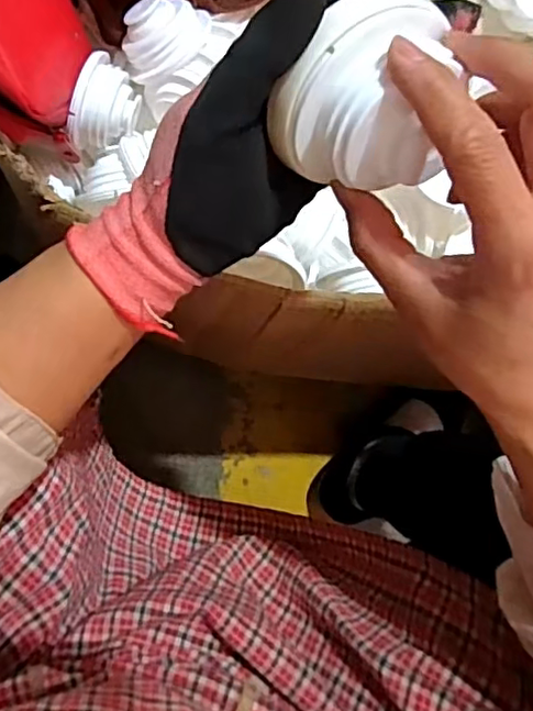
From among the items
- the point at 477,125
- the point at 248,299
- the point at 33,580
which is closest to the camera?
the point at 477,125

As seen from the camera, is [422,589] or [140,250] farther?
[422,589]

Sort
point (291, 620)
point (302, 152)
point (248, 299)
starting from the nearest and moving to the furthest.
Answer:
point (302, 152) < point (248, 299) < point (291, 620)

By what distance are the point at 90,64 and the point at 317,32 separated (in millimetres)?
271

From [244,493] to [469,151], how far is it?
25.84 inches

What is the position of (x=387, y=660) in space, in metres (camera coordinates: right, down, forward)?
(0.068, 0.178, 0.440)

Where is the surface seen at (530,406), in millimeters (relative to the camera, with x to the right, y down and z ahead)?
(97, 17, 272)

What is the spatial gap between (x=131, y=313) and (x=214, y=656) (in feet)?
0.836

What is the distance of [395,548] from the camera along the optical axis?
489 mm

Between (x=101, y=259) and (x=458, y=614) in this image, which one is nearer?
(x=101, y=259)

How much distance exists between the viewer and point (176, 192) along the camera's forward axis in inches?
9.91

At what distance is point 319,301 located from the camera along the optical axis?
448mm

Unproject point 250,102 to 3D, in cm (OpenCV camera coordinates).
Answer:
(-0.6, -9.3, 23.5)

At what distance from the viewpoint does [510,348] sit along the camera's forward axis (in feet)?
0.824

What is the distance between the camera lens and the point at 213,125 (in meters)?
0.238

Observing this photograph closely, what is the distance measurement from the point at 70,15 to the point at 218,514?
0.414 meters

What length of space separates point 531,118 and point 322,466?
0.644m

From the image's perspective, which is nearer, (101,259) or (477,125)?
(477,125)

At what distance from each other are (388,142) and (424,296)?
5.9 centimetres

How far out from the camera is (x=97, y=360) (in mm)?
300

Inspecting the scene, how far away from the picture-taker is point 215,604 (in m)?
0.435

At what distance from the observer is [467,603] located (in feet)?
1.437

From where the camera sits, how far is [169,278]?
0.284m
